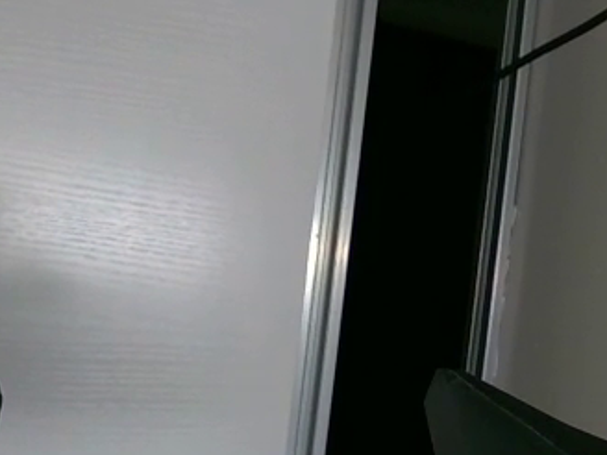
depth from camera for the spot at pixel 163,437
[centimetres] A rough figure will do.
42 cm
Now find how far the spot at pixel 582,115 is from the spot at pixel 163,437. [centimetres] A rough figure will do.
38 cm
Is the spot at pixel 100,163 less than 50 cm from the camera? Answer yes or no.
yes
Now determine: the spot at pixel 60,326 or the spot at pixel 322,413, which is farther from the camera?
the spot at pixel 322,413
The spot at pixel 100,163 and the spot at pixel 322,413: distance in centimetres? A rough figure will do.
21 cm
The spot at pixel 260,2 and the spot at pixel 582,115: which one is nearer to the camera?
the spot at pixel 260,2
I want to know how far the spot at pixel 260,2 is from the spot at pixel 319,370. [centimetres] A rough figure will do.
23 cm
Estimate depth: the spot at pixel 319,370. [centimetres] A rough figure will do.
47 cm
